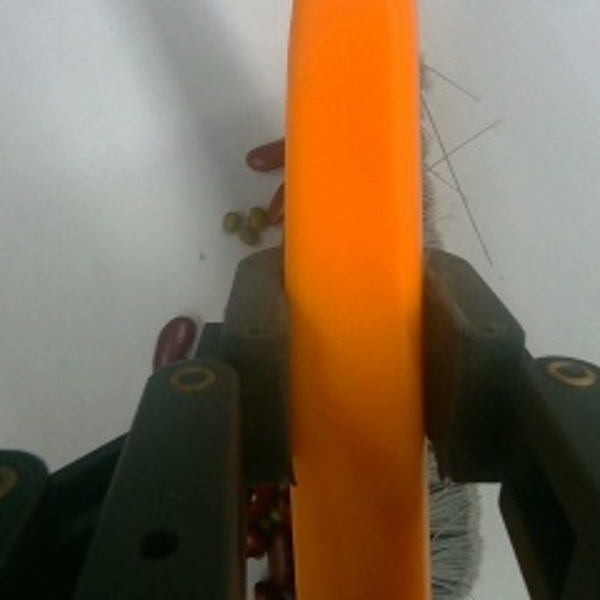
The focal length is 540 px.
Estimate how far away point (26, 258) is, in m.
0.130
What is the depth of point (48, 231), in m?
0.131
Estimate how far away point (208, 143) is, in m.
0.141
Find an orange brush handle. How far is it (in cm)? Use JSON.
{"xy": [351, 211], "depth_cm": 7.4}
